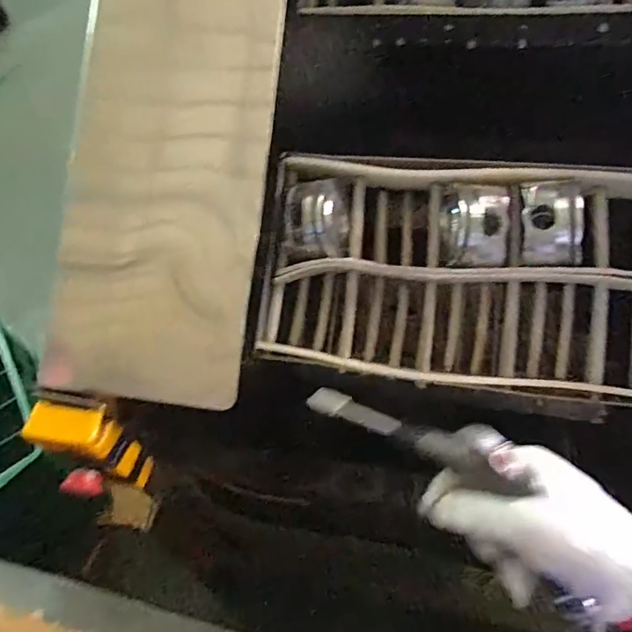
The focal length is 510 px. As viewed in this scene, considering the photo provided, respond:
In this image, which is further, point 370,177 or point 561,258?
point 370,177

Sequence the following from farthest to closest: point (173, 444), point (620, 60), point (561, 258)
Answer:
point (173, 444), point (620, 60), point (561, 258)

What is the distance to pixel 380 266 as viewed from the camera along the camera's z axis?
52.2 centimetres

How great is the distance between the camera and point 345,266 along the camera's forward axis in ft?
1.726

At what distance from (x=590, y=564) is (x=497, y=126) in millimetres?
476

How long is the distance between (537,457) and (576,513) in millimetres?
39

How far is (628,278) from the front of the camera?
1.573 feet

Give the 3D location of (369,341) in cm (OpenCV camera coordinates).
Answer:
(6.0, 2.4, 56.5)

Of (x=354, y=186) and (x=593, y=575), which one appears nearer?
(x=593, y=575)

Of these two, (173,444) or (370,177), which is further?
(173,444)

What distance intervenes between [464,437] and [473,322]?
0.762 ft

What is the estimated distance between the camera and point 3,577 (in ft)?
1.777

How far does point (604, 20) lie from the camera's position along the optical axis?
501 millimetres

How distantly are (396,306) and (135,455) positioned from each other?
1.069 feet

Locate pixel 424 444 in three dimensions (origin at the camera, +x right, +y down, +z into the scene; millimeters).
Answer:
(75, 85, 359)

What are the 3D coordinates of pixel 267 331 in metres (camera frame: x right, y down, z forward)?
(-0.051, 0.013, 0.553)

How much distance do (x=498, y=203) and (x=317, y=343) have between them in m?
0.244

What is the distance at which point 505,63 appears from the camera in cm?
56.0

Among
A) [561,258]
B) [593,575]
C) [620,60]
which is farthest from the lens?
[620,60]

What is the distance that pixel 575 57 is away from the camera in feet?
1.734

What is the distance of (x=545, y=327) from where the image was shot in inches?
20.97

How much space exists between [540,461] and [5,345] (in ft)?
4.490

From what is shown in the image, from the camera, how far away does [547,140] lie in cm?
58.5
